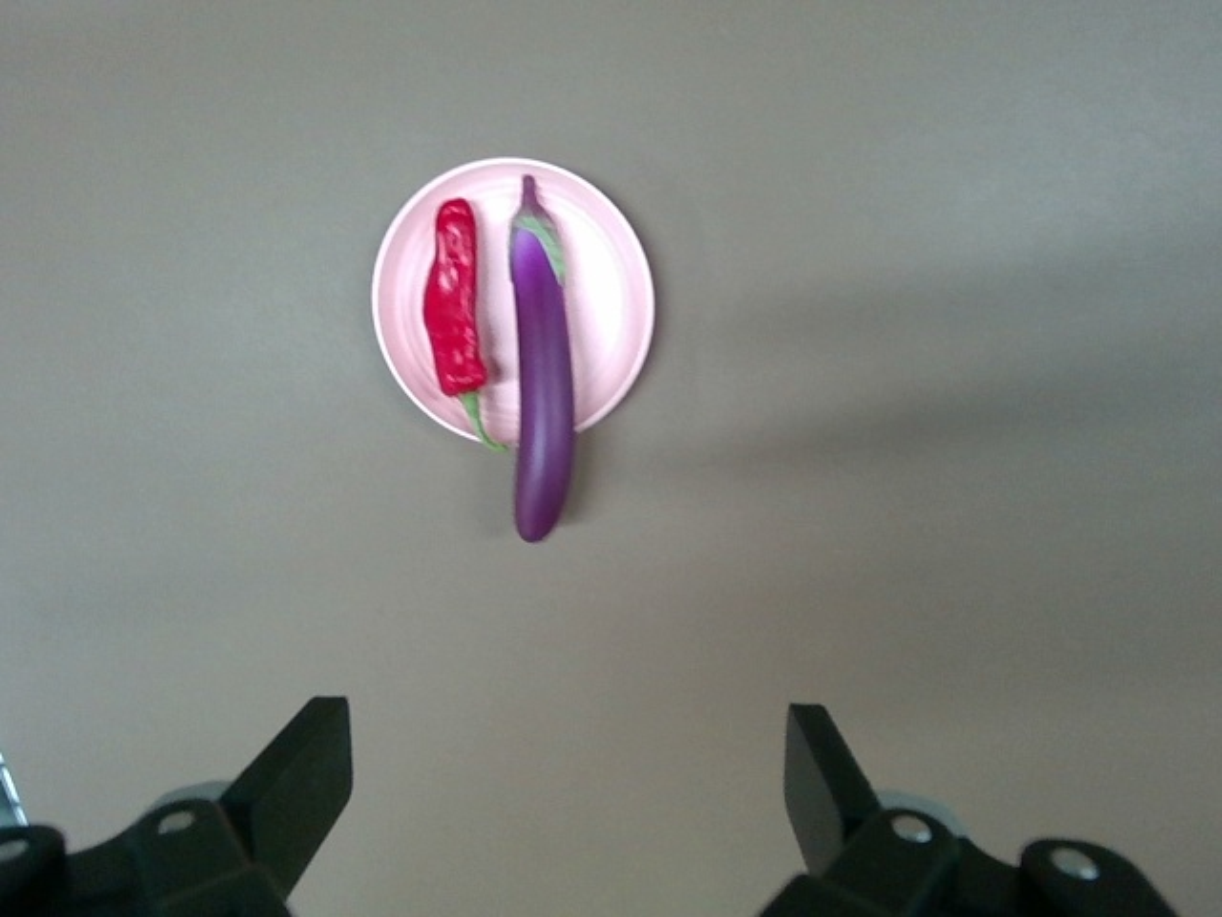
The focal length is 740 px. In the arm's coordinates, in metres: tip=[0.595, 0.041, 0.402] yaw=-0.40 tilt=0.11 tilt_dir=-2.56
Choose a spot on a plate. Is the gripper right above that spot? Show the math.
Plate: at (608, 285)
Where the gripper would land: (635, 455)
Gap right in the image ≈ -0.018 m
Gap up in the image ≈ 0.124 m
Image right, in the arm's axes = (cos(yaw), sin(yaw)) = (cos(-0.40), sin(-0.40)) = (0.921, -0.389)
Image up, in the arm's axes = (-sin(yaw), cos(yaw)) = (0.389, 0.921)
Move = gap right * image right + gap up * image up = -0.018 * (0.921, -0.389) + 0.124 * (0.389, 0.921) = (0.032, 0.121) m
Goal = tip + move = (0.595, 0.041) + (0.032, 0.121) = (0.627, 0.162) m
Distance to move = sqrt(0.032^2 + 0.121^2) = 0.125 m
Lined up (within 0.02 m)? 0.125 >= 0.02, so no
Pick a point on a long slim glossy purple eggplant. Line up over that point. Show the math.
Long slim glossy purple eggplant: at (537, 258)
Where the gripper would land: (635, 455)
Gap right in the image ≈ -0.062 m
Gap up in the image ≈ 0.141 m
Image right, in the arm's axes = (cos(yaw), sin(yaw)) = (cos(-0.40), sin(-0.40)) = (0.921, -0.389)
Image up, in the arm's axes = (-sin(yaw), cos(yaw)) = (0.389, 0.921)
Move = gap right * image right + gap up * image up = -0.062 * (0.921, -0.389) + 0.141 * (0.389, 0.921) = (-0.002, 0.154) m
Goal = tip + move = (0.595, 0.041) + (-0.002, 0.154) = (0.593, 0.195) m
Distance to move = sqrt((-0.002)^2 + 0.154^2) = 0.154 m
Lined up to begin with (within 0.02 m)? 0.154 >= 0.02, so no
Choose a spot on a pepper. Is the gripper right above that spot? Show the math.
Pepper: at (451, 291)
Where the gripper would land: (635, 455)
Gap right in the image ≈ -0.124 m
Gap up in the image ≈ 0.121 m
Image right, in the arm's axes = (cos(yaw), sin(yaw)) = (cos(-0.40), sin(-0.40)) = (0.921, -0.389)
Image up, in the arm's axes = (-sin(yaw), cos(yaw)) = (0.389, 0.921)
Move = gap right * image right + gap up * image up = -0.124 * (0.921, -0.389) + 0.121 * (0.389, 0.921) = (-0.067, 0.160) m
Goal = tip + move = (0.595, 0.041) + (-0.067, 0.160) = (0.528, 0.201) m
Distance to move = sqrt((-0.067)^2 + 0.160^2) = 0.173 m
Lined up (within 0.02 m)? 0.173 >= 0.02, so no
